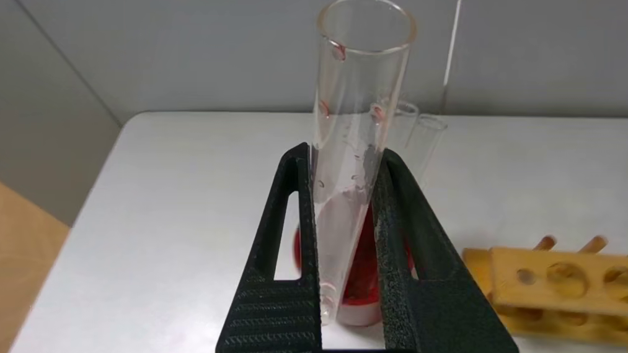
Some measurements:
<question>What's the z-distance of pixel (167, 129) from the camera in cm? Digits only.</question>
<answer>49.0</answer>
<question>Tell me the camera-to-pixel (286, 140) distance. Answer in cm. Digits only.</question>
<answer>45.1</answer>
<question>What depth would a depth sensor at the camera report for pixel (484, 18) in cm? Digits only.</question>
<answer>34.6</answer>
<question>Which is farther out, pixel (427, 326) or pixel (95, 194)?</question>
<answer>pixel (95, 194)</answer>
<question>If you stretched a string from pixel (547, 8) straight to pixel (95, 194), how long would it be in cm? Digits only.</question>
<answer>48.5</answer>
